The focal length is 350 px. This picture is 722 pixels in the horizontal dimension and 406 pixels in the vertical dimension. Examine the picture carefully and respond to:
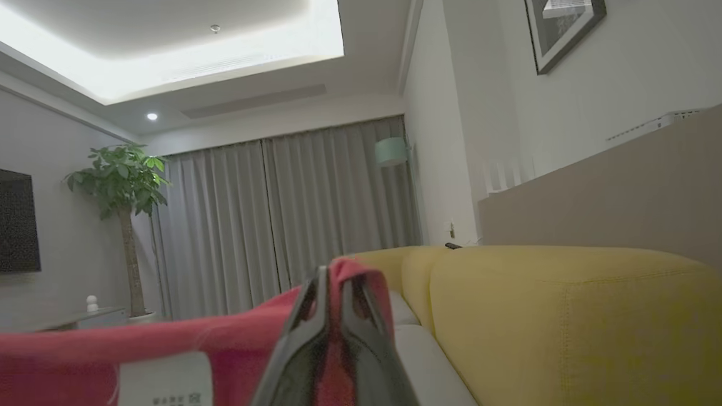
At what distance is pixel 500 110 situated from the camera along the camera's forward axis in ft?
6.230

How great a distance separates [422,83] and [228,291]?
279.1 centimetres

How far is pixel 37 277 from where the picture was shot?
2289 mm

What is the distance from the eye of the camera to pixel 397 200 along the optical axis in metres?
3.769

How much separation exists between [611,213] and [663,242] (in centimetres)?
15.8

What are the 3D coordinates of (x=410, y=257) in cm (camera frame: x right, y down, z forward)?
(31.7, 35.4, 225.8)

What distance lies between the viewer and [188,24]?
2607mm

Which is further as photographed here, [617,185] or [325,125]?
[325,125]

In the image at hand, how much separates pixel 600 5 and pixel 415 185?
2441 mm

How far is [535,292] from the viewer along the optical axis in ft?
1.970

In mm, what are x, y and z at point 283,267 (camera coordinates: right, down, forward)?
(-834, 692, 3702)

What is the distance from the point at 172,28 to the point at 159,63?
0.493m

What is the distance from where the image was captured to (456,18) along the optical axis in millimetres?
1965

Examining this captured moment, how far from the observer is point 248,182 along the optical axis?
3.831 m

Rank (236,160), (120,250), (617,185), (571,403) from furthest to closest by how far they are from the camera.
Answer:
(236,160) > (120,250) > (617,185) > (571,403)

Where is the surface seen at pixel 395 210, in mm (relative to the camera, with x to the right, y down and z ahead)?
(354, 82, 3759)

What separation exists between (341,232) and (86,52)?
2640mm

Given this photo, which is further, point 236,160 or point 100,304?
point 236,160

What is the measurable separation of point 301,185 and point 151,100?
1645mm

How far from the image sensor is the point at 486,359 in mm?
781

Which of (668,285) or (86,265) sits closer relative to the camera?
(668,285)

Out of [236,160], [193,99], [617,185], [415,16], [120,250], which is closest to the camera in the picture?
[617,185]

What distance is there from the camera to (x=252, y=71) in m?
3.171
